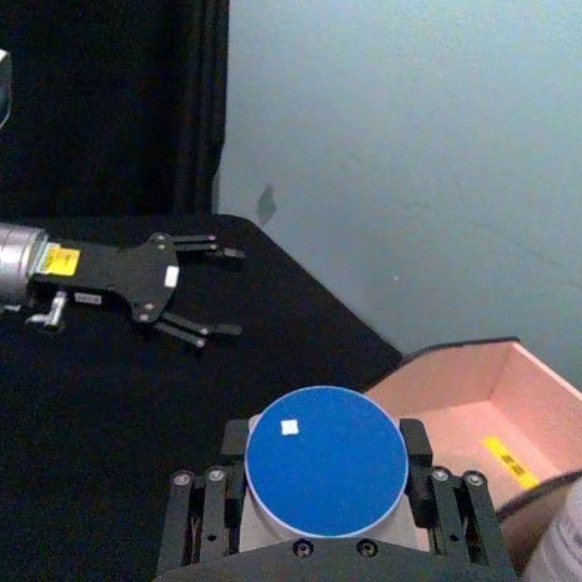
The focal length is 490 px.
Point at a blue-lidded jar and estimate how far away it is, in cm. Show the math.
Position in the image: (327, 458)
Endpoints: (245, 462), (407, 462)
Size in the image = 407 - 245 = 162 px
Actual size ≈ 4.5 cm
Distance = focal length * actual size / size in the image = 490 * 4.5 / 162 = 13.6 cm
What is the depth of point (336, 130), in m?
0.646
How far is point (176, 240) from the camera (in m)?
0.398
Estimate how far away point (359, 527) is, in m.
0.121
